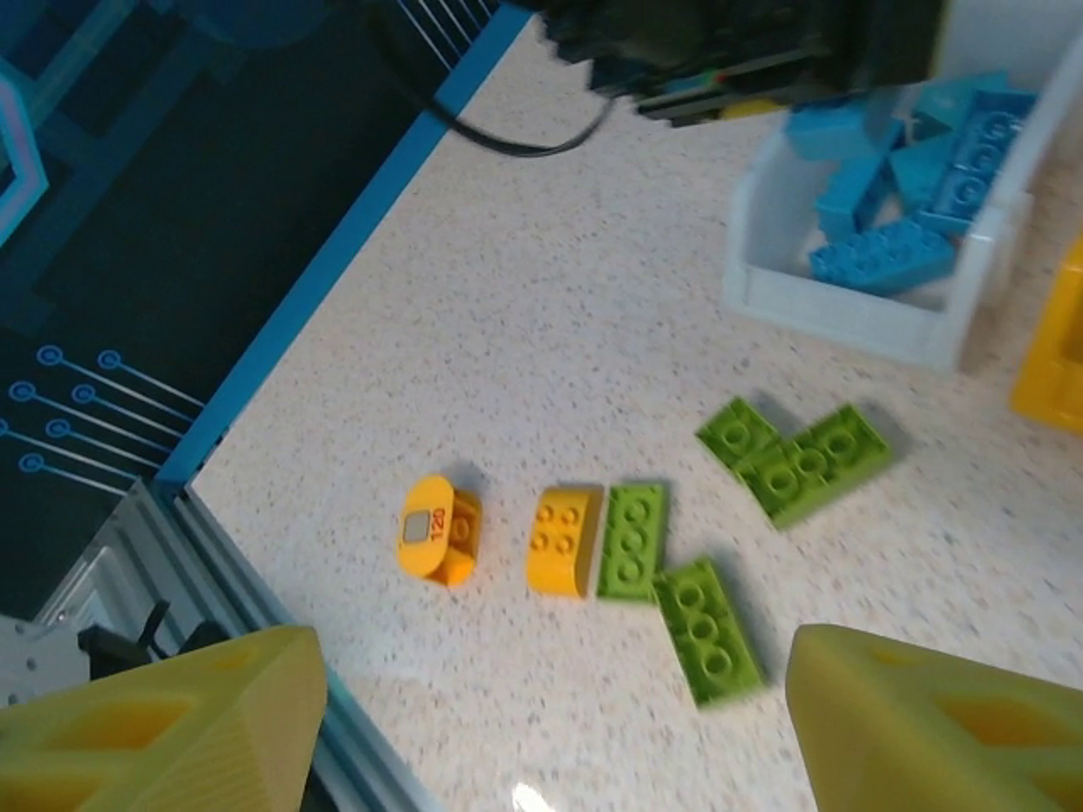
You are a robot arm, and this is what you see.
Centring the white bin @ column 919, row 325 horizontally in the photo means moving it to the left.
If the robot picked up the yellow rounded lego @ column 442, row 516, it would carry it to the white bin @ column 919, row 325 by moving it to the right in the frame.
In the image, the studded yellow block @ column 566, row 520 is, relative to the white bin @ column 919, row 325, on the left.
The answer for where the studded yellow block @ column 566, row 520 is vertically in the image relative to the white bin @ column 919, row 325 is down.
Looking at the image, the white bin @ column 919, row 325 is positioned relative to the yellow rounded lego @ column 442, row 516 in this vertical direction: up.
